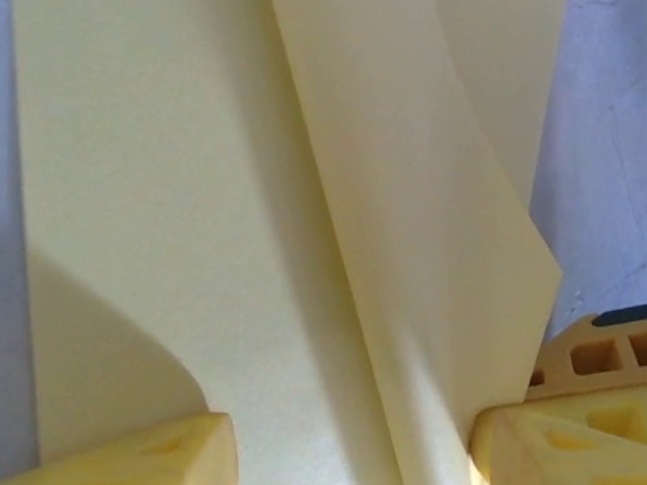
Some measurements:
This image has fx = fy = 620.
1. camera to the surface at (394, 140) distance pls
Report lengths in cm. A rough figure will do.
9
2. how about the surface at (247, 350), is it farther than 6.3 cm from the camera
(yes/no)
yes
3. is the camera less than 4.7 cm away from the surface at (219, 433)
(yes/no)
no
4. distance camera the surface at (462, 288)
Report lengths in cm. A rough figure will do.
10
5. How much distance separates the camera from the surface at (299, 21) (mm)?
78
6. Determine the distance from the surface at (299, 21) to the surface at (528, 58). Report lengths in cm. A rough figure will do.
6
